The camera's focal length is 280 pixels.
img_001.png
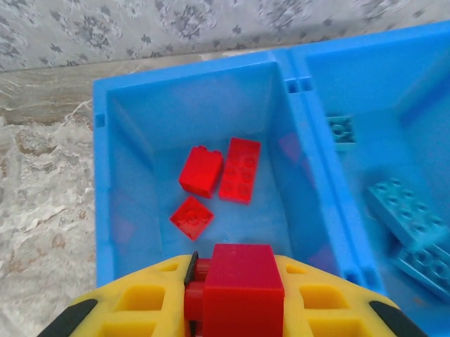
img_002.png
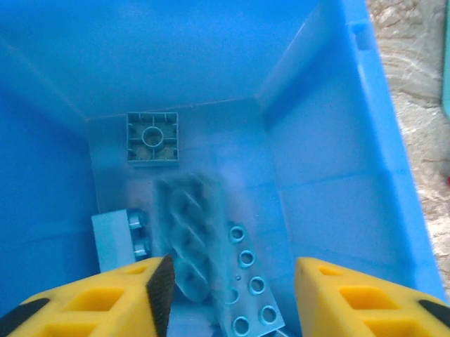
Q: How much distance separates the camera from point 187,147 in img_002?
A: About 197 mm
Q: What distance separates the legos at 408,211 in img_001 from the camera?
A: About 237 mm
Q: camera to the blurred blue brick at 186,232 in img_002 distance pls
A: About 164 mm
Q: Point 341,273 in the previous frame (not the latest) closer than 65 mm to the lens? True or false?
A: False
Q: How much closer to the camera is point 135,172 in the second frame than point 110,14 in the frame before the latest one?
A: 122 mm
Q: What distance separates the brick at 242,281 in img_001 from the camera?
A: About 64 mm
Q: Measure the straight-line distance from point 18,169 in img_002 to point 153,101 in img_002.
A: About 94 mm
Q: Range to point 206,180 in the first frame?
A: About 260 mm
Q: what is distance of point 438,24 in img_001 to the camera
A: About 215 mm
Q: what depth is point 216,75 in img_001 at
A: About 211 mm
